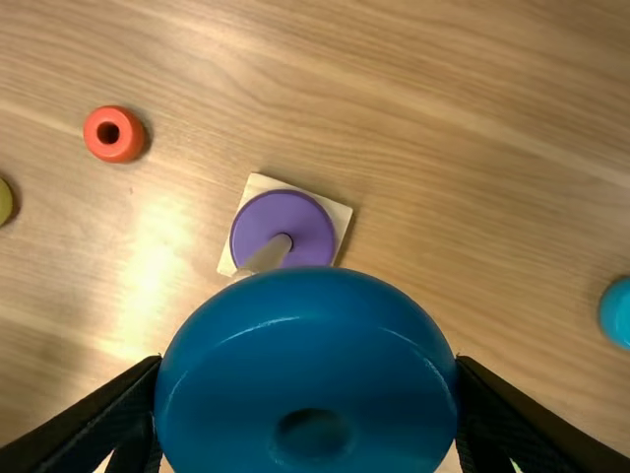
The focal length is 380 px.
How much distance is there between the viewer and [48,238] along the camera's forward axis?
1.025 ft

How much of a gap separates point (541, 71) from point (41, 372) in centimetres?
48.5

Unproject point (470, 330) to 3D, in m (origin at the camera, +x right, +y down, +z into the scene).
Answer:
(0.137, 0.079, 0.324)

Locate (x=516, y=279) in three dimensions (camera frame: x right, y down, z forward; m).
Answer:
(0.175, 0.035, 0.320)

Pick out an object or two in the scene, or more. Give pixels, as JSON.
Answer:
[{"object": "wooden peg", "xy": [266, 256]}, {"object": "dark blue ring", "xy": [304, 346]}]

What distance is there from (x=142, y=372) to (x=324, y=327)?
0.040 meters

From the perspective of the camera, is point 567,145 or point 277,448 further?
point 567,145

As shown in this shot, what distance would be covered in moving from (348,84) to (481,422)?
28.3cm

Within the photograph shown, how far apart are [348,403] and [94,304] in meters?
0.310

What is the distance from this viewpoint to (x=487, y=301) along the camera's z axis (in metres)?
0.322

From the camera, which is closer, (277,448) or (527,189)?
(277,448)

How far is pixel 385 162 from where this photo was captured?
0.308 m

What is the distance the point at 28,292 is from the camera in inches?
12.49

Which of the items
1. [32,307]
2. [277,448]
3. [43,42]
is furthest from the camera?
[32,307]

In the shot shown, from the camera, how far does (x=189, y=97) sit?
0.988ft

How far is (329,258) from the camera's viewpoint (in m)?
0.276

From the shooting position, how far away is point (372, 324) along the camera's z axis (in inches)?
2.70

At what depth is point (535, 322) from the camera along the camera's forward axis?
0.324 m
